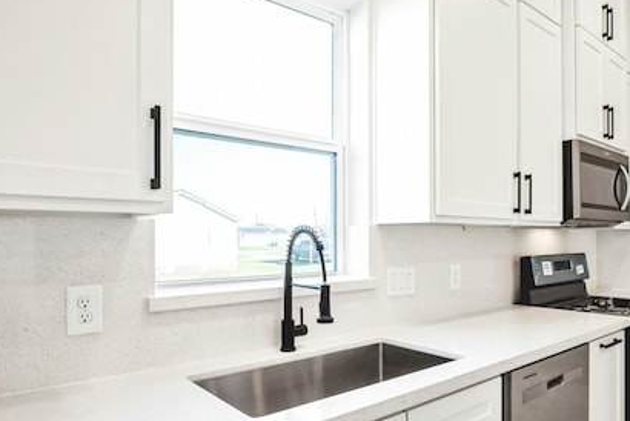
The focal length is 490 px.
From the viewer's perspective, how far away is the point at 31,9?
1013 millimetres

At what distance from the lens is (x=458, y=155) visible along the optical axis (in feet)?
5.93

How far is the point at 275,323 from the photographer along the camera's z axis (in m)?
1.63

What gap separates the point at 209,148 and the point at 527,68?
1398 mm

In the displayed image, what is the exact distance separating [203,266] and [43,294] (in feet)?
1.64

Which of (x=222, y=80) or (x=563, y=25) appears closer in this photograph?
(x=222, y=80)

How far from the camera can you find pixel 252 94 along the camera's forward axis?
5.92 feet

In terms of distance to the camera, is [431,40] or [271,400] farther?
[431,40]

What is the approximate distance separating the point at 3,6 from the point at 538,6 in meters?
2.03

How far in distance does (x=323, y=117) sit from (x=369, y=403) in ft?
4.08

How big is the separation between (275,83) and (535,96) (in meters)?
1.15

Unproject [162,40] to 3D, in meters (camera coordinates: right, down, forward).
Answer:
(-0.34, -0.38, 1.16)

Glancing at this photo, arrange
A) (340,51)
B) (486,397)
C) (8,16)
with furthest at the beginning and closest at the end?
1. (340,51)
2. (486,397)
3. (8,16)

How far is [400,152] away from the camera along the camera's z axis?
6.03ft

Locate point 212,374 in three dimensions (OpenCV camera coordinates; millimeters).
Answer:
(-277, 453, 1364)

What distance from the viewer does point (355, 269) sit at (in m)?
1.93

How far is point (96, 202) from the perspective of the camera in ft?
3.52

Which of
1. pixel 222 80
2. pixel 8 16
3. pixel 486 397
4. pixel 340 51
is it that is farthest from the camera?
pixel 340 51

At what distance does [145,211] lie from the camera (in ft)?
3.76

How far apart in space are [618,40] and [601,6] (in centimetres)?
27

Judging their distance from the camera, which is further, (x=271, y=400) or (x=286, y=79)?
(x=286, y=79)

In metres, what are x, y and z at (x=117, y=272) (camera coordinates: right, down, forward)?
(-0.52, 0.17, 1.36)

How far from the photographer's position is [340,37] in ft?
6.73
